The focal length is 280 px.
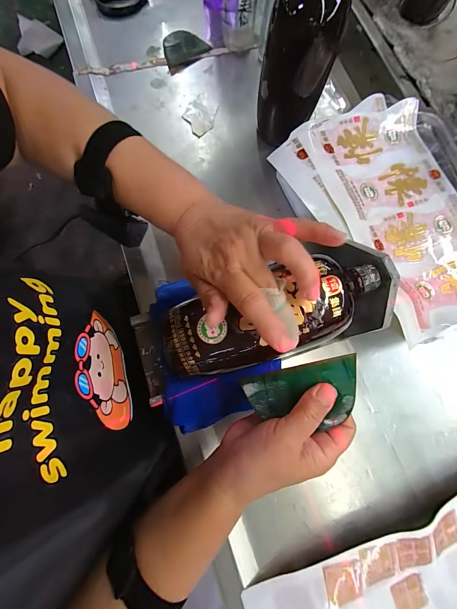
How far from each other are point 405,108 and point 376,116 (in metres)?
0.04

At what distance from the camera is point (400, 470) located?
32.6cm

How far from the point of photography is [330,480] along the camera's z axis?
1.035ft

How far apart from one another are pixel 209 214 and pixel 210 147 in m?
0.26

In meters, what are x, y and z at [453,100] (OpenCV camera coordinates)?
(0.356, -0.323, 0.437)

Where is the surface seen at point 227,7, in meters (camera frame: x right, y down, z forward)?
(-0.001, -0.454, 0.422)

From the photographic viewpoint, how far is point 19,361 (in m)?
0.17

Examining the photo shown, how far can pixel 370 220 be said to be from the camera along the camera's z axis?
343mm

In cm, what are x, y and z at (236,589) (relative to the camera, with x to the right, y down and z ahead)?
(0.8, 29.4, 28.5)

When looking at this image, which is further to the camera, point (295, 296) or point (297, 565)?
point (297, 565)

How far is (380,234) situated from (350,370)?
0.20 m

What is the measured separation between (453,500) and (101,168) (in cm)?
49.4

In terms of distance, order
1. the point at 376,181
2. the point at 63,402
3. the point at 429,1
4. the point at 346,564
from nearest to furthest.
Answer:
the point at 63,402 < the point at 346,564 < the point at 376,181 < the point at 429,1

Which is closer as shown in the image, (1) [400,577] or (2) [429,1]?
(1) [400,577]

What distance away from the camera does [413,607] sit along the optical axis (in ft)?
0.94

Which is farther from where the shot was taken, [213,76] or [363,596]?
[213,76]

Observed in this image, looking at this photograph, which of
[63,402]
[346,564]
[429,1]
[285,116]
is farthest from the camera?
[429,1]

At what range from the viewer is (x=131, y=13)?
0.48 metres

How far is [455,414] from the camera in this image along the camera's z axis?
1.163ft

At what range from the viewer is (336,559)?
0.28m

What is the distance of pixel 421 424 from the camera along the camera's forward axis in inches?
13.47

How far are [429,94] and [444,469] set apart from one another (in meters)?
0.53

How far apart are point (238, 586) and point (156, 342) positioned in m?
0.27
